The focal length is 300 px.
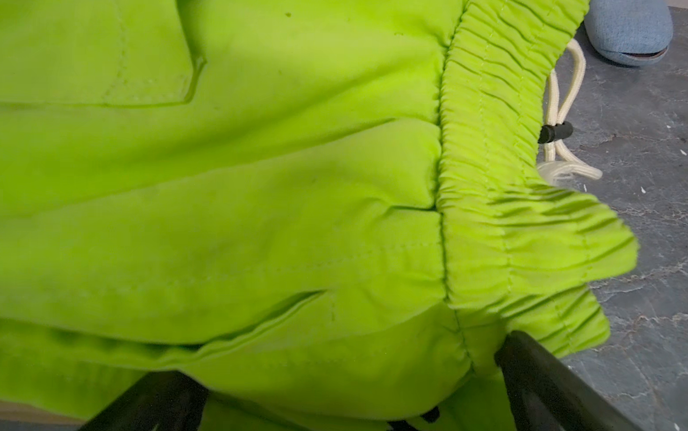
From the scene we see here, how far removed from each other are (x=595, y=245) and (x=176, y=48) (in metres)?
0.131

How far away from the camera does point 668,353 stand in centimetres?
14.4

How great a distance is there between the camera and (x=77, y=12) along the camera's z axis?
0.261ft

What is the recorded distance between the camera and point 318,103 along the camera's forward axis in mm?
88

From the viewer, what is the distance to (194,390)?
0.093m

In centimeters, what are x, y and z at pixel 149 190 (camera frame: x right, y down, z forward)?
(-5.0, -0.6, 8.0)

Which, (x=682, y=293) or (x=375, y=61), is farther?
(x=682, y=293)

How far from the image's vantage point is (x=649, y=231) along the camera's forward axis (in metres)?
0.174

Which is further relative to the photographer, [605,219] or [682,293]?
[682,293]

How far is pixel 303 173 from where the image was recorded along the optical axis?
83mm

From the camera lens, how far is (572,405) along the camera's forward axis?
6.3 centimetres

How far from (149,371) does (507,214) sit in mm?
107

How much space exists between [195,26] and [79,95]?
3.4 centimetres

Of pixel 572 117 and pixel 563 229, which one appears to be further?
pixel 572 117

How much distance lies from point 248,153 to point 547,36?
4.68 inches

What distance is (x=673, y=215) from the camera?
0.585 ft

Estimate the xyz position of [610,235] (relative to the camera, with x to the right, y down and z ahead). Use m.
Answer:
(0.081, 0.005, 0.087)

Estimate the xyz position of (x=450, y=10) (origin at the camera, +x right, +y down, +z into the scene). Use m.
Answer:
(0.038, -0.069, 0.100)

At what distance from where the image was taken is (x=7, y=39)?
7.9 cm

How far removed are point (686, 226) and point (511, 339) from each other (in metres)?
0.187

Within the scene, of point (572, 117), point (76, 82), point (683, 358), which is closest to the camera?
point (76, 82)

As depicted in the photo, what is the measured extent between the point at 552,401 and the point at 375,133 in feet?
0.246

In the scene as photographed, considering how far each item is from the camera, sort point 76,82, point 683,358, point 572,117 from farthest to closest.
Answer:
point 572,117
point 683,358
point 76,82
